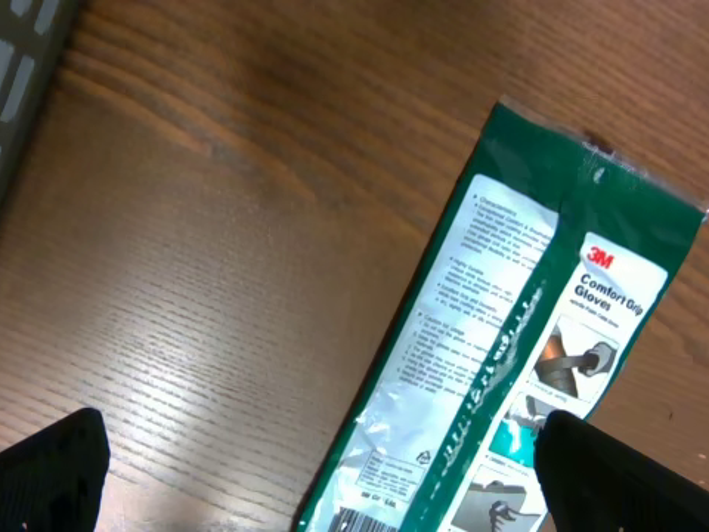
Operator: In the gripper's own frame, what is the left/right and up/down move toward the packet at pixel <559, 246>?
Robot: 13.1 cm to the right / 3.1 cm down
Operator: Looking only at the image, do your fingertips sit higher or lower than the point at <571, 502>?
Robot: higher
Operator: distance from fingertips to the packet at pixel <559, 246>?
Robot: about 21.5 cm
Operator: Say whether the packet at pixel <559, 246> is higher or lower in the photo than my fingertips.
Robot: higher
